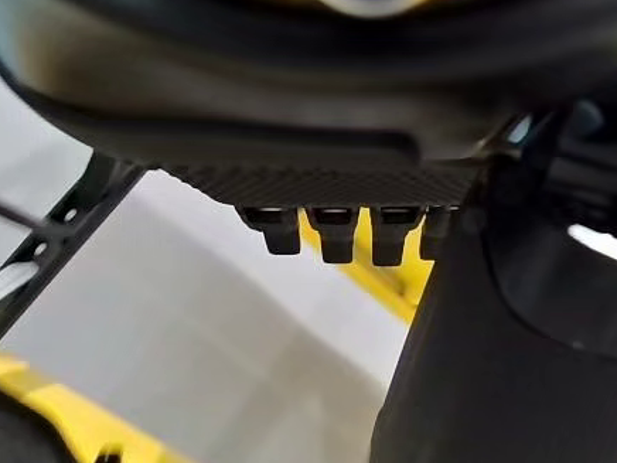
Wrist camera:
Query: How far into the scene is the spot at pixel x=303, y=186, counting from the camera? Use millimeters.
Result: 86 millimeters
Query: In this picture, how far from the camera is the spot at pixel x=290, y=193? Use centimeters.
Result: 9.0 centimeters
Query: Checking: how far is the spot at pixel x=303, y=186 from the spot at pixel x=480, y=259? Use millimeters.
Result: 39 millimeters
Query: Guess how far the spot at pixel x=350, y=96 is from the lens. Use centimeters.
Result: 5.4 centimeters
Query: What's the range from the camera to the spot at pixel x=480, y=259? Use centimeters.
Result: 5.9 centimeters
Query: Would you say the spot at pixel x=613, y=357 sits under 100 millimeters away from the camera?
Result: yes
